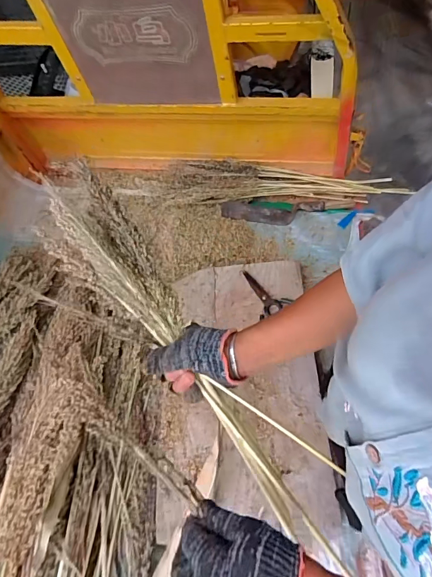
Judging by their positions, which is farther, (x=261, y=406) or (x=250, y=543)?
(x=261, y=406)

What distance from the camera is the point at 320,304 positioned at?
44.9cm

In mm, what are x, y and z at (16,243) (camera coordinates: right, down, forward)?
(-534, -141, 1100)

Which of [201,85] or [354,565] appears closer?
[354,565]

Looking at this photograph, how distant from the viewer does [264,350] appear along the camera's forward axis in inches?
18.65

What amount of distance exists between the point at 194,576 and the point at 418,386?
0.287 metres

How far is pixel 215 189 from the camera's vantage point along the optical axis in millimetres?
983

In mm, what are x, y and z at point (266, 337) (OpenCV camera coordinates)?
(65, 53, 472)

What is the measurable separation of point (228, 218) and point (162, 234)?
181mm

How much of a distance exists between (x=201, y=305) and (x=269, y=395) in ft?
0.791

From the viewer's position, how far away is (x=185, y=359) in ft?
1.582

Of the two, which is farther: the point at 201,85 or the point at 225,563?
the point at 201,85

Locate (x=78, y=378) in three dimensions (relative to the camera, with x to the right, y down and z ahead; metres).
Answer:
(-0.144, 0.089, 0.464)

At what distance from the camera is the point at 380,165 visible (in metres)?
1.619

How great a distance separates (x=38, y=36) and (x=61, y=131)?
300 millimetres

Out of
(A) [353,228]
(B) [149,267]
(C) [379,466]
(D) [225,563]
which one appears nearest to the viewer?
(C) [379,466]

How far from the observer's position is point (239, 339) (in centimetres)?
48.3

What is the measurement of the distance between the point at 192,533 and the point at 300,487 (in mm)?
320

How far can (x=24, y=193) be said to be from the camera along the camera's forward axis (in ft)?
3.694

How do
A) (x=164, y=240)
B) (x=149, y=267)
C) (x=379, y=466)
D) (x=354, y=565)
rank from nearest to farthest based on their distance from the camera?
(x=379, y=466)
(x=149, y=267)
(x=354, y=565)
(x=164, y=240)

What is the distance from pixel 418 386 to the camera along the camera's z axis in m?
0.266

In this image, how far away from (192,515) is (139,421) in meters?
0.385

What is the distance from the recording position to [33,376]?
0.872m
